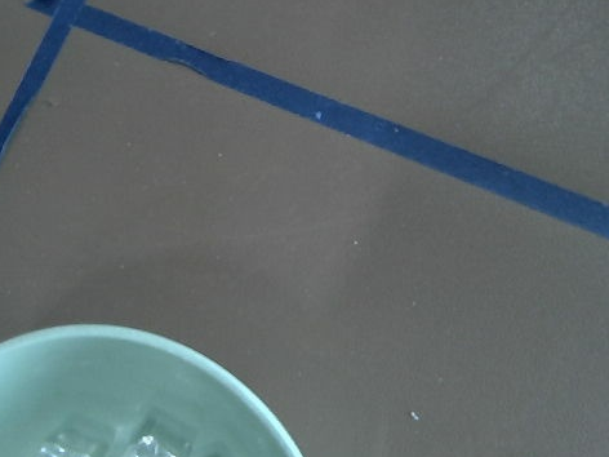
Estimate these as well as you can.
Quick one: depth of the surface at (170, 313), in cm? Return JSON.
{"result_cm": 21.0}
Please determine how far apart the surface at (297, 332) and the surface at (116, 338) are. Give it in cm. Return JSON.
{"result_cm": 6.0}
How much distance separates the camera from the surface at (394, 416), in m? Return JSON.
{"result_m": 0.194}
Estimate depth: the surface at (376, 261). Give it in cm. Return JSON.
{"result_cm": 20.3}
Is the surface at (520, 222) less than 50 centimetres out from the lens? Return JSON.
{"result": true}
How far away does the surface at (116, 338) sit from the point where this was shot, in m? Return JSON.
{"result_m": 0.186}
